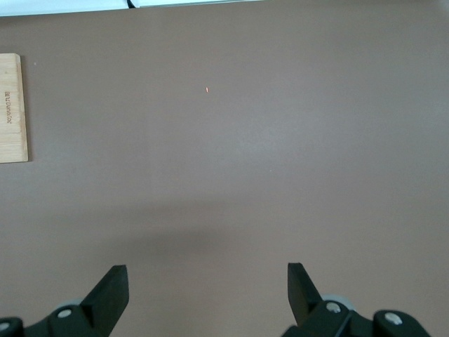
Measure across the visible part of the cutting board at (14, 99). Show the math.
Physical size ≈ 24.0 cm
Opposite edges: (14, 53), (14, 162)
Size in the image = 162 − 53 = 109 px
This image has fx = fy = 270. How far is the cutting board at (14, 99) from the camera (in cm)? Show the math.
Distance = focal length × physical size ÷ size in the image = 270 × 24.0 ÷ 109 = 59.4 cm
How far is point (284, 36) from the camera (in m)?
0.608
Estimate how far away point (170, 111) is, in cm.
61.1
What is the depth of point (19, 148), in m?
0.599
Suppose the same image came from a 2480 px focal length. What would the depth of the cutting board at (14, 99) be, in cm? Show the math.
Distance = focal length × physical size ÷ size in the image = 2480 × 24.0 ÷ 109 = 546.1 cm
